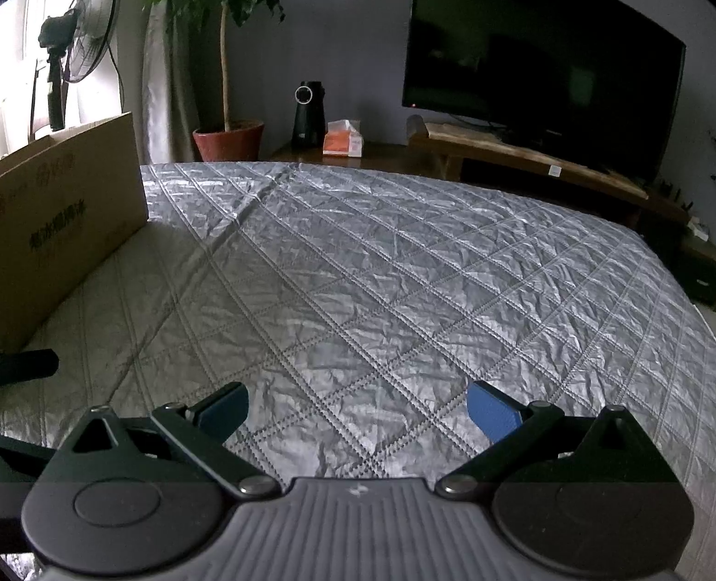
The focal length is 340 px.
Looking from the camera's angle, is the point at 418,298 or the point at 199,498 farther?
the point at 418,298

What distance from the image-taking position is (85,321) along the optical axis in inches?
9.92

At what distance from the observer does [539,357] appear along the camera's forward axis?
0.833 ft

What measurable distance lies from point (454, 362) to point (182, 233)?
1.123 feet

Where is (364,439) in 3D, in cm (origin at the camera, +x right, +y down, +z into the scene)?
(0.4, 9.0, 19.4)

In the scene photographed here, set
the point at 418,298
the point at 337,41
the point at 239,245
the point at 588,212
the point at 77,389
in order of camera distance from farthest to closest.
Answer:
the point at 337,41 → the point at 588,212 → the point at 239,245 → the point at 418,298 → the point at 77,389

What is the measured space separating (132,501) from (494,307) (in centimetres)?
30.8

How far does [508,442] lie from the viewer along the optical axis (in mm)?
73

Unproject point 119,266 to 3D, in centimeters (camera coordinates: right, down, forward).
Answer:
(-27.2, -3.1, 32.5)

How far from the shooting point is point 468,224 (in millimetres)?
444

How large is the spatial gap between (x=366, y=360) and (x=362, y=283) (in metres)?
0.093

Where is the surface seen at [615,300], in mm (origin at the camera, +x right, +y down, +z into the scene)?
(312, 8, 332)

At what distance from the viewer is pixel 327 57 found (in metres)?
1.158

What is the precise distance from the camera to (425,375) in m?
0.236

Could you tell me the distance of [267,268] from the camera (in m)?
0.329

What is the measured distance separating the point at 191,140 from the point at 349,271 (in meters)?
1.133

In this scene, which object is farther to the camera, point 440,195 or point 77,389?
point 440,195

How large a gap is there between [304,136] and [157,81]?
61.4cm

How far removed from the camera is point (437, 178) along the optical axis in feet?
3.331

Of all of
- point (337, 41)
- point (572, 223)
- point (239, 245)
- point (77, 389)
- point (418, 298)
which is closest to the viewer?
point (77, 389)

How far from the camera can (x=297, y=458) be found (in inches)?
7.11

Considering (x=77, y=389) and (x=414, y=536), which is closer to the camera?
(x=414, y=536)

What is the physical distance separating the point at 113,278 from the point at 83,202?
0.092m
